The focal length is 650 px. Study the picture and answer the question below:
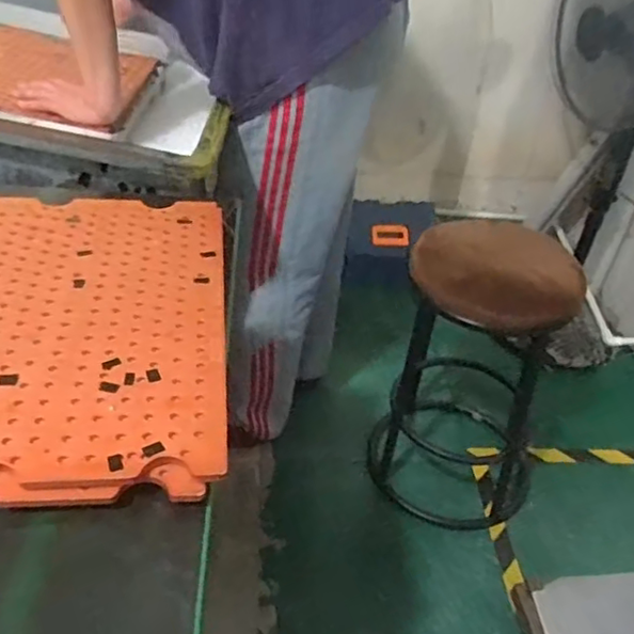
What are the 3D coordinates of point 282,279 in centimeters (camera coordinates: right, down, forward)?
(-6.2, -6.5, 116.5)

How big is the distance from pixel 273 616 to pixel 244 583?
7.8 centimetres

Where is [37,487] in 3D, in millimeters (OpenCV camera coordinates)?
(-190, 117, 436)

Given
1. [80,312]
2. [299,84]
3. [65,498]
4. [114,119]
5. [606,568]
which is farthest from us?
[606,568]

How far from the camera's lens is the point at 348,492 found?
4.441 feet

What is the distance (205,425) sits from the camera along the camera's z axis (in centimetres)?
48.5

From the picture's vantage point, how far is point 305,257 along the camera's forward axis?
1.14 m

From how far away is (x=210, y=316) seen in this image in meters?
0.59

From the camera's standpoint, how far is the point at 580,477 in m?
1.35

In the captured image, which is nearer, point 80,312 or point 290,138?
point 80,312

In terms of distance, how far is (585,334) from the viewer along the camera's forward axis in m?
1.55

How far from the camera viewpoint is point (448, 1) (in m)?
1.55

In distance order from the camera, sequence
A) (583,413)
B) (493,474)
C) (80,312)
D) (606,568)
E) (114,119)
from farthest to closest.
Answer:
1. (583,413)
2. (493,474)
3. (606,568)
4. (114,119)
5. (80,312)

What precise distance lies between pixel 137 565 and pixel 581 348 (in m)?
1.35

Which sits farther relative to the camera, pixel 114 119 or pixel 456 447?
pixel 456 447

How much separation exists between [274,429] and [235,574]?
0.32 m

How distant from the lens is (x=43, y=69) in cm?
114.1

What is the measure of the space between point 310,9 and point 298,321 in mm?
548

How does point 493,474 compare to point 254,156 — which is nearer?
point 254,156

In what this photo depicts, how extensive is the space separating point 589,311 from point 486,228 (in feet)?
1.90

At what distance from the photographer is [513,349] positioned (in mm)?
1416

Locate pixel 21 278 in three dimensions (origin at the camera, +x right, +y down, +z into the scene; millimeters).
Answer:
(-275, -35, 607)

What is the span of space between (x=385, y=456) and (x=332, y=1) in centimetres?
84.8
